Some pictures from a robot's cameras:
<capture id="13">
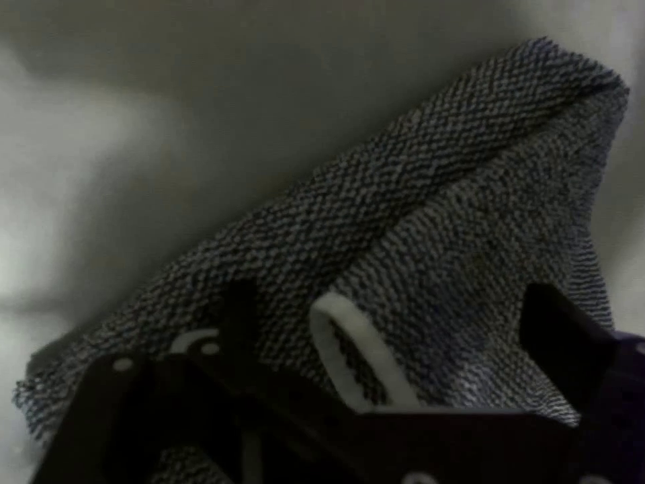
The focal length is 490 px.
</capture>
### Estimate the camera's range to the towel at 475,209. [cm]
~17.7 centimeters

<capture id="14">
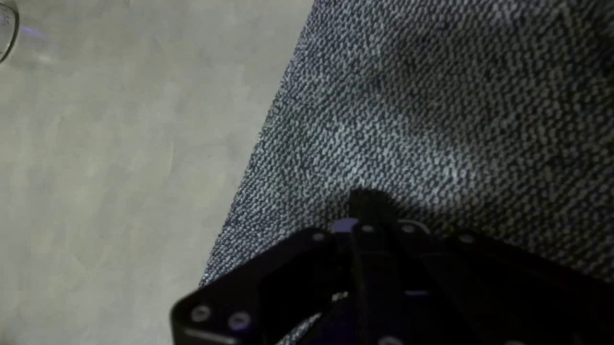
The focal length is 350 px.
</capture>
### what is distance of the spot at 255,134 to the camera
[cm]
~23.9 centimeters

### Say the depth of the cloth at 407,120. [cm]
~16.3 centimeters

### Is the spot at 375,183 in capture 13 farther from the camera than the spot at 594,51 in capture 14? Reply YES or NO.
YES

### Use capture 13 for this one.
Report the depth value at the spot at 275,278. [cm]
~15.9 centimeters

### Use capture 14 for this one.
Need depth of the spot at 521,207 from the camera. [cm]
~13.8 centimeters

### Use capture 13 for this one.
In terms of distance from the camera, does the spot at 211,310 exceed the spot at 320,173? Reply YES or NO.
NO

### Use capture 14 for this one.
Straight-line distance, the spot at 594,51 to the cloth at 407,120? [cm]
~7.2 centimeters

